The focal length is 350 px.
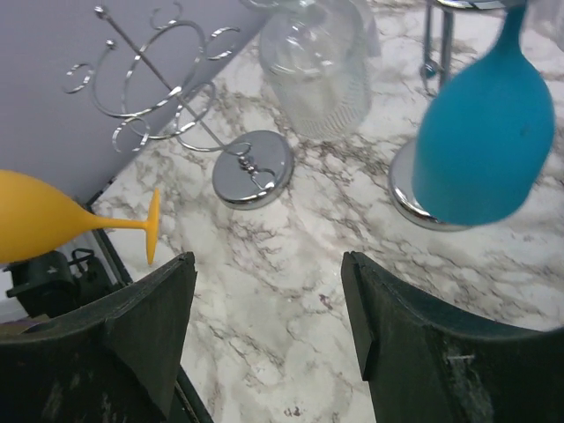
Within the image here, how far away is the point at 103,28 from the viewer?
619mm

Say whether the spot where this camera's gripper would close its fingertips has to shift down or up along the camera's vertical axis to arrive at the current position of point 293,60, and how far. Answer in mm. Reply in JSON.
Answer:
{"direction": "up", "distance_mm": 110}

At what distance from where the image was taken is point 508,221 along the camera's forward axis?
39.8 cm

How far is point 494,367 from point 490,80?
17.5 centimetres

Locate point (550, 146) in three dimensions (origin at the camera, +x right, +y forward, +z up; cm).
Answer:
(15.1, 19.3, 3.8)

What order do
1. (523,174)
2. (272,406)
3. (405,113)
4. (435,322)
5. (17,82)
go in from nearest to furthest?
(435,322) < (523,174) < (272,406) < (405,113) < (17,82)

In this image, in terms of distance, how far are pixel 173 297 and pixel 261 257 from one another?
1.286ft

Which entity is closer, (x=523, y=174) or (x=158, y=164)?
(x=523, y=174)

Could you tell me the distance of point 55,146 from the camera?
67.9 centimetres

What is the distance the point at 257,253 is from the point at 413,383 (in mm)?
446

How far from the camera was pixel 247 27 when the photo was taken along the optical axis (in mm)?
786

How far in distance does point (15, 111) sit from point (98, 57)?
17.4cm

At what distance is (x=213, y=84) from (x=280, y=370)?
22.21 inches

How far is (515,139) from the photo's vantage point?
18.2 cm

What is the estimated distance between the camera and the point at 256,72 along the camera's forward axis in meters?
0.699

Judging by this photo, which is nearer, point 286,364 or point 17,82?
point 286,364

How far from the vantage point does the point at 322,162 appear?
53.9 cm

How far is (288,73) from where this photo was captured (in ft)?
0.681

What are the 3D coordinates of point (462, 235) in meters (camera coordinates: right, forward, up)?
(0.213, 0.413, -0.026)

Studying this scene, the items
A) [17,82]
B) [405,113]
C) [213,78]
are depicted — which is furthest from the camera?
[213,78]

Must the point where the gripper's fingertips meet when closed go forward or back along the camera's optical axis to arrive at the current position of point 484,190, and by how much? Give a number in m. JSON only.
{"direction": "forward", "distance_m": 0.061}

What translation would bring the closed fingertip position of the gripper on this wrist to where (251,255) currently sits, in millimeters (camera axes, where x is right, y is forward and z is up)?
(-44, 369, -42)

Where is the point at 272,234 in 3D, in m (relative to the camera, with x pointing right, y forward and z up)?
(-0.018, 0.518, -0.031)

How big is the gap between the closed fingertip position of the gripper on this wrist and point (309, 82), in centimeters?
11.8

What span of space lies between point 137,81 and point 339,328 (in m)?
0.625

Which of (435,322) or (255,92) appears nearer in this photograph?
(435,322)

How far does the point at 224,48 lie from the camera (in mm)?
778
